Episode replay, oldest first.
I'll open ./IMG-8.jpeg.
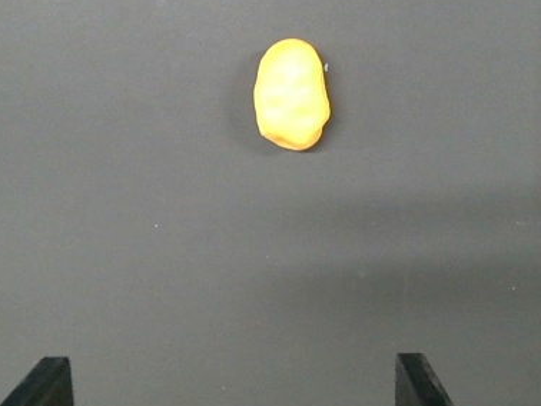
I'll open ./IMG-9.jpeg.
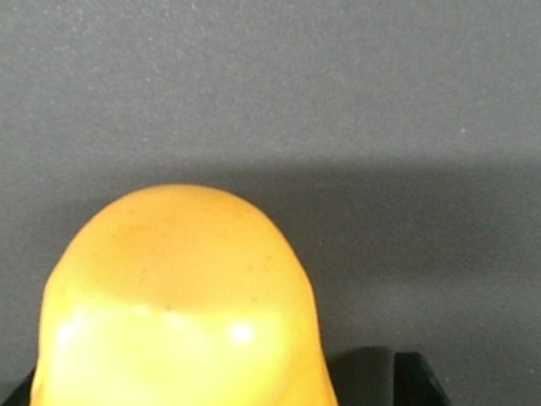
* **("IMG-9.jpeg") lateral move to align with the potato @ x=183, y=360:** Left by 0.5 cm.
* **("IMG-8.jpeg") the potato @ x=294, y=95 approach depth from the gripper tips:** 30.5 cm.
